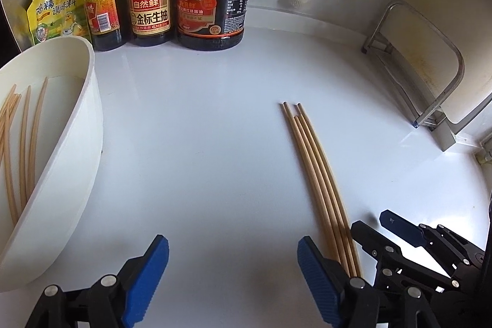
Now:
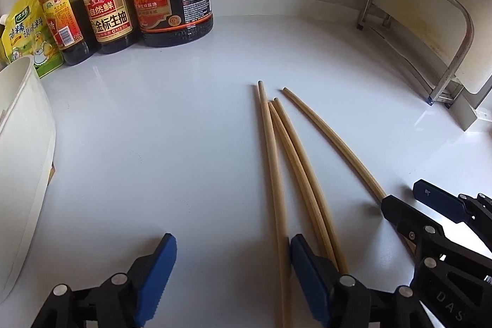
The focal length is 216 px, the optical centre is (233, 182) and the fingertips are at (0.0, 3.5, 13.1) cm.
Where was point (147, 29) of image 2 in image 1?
[187, 31]
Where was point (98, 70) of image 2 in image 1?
[128, 61]
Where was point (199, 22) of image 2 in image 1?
[235, 34]
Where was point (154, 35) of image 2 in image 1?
[193, 39]
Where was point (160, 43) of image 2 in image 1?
[195, 46]
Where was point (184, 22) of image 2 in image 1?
[223, 32]
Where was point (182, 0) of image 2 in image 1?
[226, 13]
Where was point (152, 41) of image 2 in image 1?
[189, 42]
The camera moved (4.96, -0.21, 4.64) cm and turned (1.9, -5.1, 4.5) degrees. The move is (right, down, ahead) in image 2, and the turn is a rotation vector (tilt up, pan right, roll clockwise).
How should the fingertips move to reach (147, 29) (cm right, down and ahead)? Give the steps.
Match in image 1: (187, 31)
Lens distortion: too large to triangulate
Depth ≈ 20.0 cm
Right of the camera ≈ -10.6 cm
Down from the camera ≈ -18.8 cm
From the fingertips = (right, down, depth) - fingertips = (-10.6, -18.8, 20.0) - (0.0, 3.5, 13.1) = (-10.6, -22.3, 6.9) cm
Between the fingers? no
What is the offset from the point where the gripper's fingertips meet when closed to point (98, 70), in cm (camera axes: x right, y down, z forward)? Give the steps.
Match in image 1: (128, 61)
Lens distortion: too large to triangulate
Depth ≈ 21.0 cm
Right of the camera ≈ -17.3 cm
Down from the camera ≈ -14.3 cm
From the fingertips = (right, down, depth) - fingertips = (-17.3, -14.3, 21.0) - (0.0, 3.5, 13.1) = (-17.3, -17.8, 7.9) cm
Between the fingers? no
